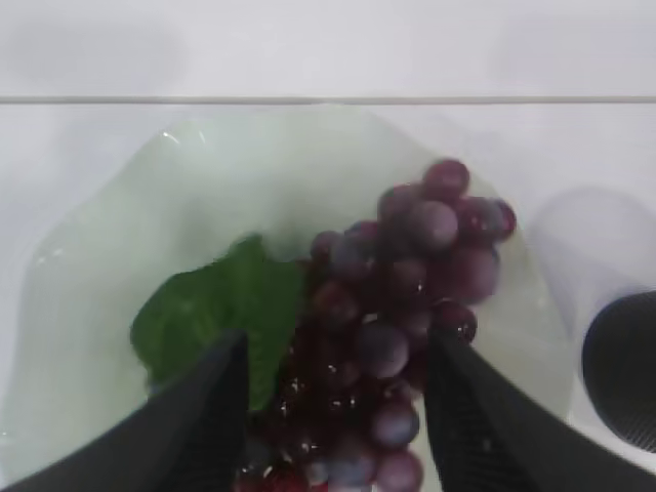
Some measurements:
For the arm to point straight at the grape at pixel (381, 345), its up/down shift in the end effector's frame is 2.7 cm down.
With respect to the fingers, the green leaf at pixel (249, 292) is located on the left.
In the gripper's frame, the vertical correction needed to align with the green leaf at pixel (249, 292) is 2.4 cm down.
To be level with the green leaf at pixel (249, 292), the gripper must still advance 7.9 cm.
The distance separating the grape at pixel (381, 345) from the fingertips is 5.6 cm.
